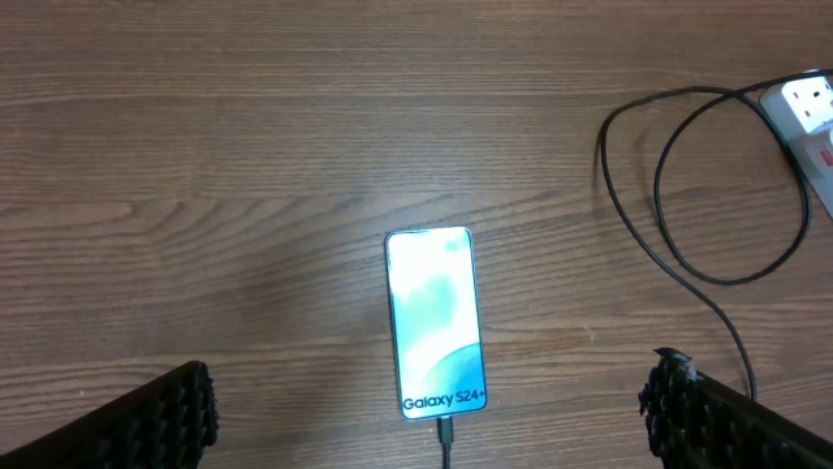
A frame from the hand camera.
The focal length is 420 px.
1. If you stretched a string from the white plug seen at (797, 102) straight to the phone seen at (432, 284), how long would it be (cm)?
41.9
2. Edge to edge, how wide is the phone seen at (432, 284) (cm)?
7.3
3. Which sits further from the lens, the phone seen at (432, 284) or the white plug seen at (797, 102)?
white plug
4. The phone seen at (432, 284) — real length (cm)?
15.6
